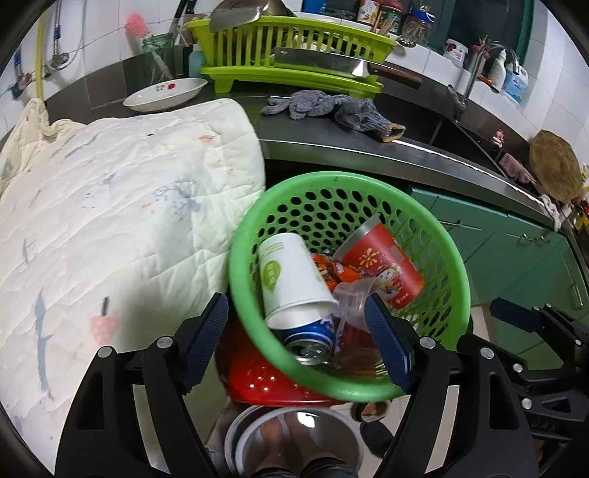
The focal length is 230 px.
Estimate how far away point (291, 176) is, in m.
0.322
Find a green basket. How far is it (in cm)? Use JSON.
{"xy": [455, 257], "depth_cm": 23.1}
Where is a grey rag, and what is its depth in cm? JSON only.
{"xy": [356, 113], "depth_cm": 30.5}
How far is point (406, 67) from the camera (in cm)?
54.7
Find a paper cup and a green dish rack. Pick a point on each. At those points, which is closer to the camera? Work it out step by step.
Paper cup: at (291, 279), depth ≈ 19.7 cm
Green dish rack: at (282, 74), depth ≈ 36.0 cm
Compare the depths: 19.7 < 36.0
Closer to the camera: paper cup
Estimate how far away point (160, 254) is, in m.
0.165
